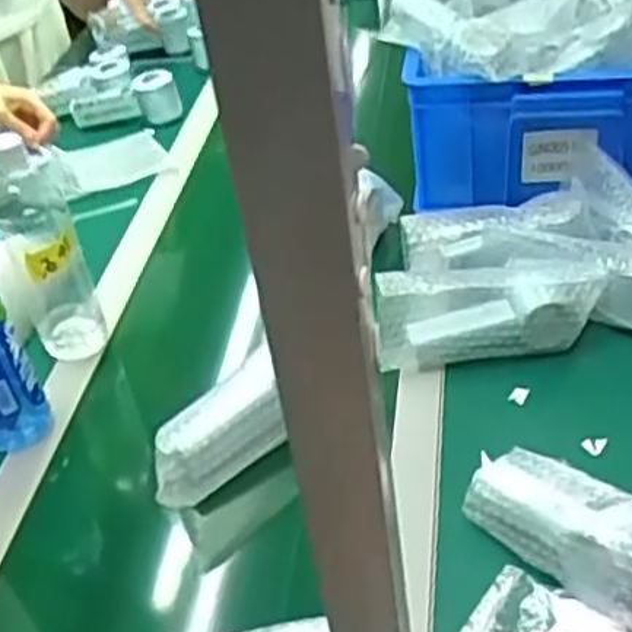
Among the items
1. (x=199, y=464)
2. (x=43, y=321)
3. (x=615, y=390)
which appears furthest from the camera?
(x=43, y=321)

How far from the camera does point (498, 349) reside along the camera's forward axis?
840mm

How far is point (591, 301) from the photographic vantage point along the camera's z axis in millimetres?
830

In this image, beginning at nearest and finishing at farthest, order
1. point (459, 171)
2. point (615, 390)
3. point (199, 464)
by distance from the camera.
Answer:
point (199, 464) < point (615, 390) < point (459, 171)

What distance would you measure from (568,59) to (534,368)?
1.111 ft

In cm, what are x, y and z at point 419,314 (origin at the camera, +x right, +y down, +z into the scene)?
(9.4, 0.0, 83.4)

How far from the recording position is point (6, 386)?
31.89 inches

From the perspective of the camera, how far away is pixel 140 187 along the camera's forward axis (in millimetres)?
1233

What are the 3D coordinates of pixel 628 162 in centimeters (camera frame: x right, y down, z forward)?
(32.1, -15.6, 95.2)

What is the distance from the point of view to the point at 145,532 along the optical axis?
3.545 feet

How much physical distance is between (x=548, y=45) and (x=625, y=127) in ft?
0.401

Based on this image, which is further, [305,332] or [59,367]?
[59,367]

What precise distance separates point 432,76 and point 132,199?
1.430 feet

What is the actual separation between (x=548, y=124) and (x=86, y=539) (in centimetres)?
65.2

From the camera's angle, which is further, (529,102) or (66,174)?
(66,174)

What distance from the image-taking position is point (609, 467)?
2.608ft

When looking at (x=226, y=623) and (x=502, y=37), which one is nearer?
(x=226, y=623)

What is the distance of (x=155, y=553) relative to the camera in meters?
1.101

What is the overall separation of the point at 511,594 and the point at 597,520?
7.7 cm

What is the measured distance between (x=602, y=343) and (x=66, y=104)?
0.858 metres

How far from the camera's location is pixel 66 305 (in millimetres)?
953

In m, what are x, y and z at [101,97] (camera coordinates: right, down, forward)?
(-0.302, -0.306, 1.385)

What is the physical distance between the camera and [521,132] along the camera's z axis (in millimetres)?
981
